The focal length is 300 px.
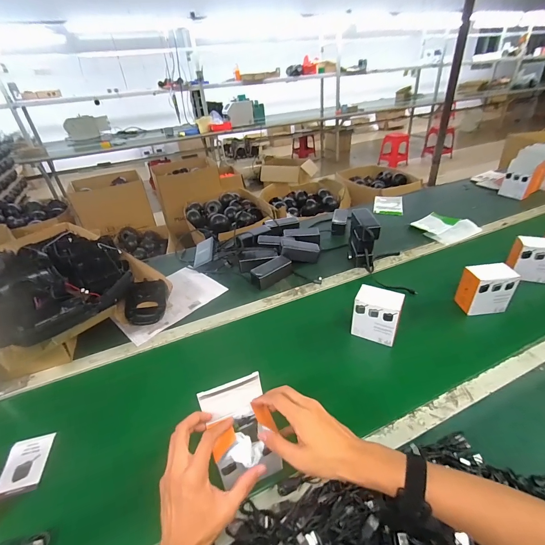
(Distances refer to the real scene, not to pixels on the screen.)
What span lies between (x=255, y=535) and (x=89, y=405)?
0.464 meters

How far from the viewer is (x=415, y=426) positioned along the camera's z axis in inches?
21.18

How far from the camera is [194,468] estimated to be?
37.3 cm

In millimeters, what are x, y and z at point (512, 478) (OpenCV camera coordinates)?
(350, 301, 436)

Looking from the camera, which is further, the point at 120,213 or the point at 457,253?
the point at 120,213

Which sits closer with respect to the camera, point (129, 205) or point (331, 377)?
point (331, 377)

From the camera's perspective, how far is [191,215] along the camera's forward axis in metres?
1.930

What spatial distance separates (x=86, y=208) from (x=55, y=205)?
17.8cm

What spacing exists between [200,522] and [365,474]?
203 millimetres

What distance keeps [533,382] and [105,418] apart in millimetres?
887

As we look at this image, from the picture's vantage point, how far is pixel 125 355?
0.704 metres

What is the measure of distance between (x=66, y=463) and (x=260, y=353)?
45.2 centimetres

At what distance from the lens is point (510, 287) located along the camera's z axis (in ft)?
2.343

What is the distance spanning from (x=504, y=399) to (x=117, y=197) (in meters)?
2.381

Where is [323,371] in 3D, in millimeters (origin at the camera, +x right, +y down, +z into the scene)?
(133, 255, 770)

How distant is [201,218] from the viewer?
195.2cm

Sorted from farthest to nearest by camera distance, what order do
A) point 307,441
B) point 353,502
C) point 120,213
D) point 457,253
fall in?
1. point 120,213
2. point 457,253
3. point 353,502
4. point 307,441

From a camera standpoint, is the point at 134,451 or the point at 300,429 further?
the point at 134,451

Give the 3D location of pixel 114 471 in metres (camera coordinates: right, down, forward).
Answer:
(-0.319, 0.404, 0.606)

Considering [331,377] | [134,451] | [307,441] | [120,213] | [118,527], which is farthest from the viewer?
[120,213]

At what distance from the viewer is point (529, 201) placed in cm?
138.7

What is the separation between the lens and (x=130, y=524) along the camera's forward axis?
57.0cm

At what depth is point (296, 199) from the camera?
6.930 feet
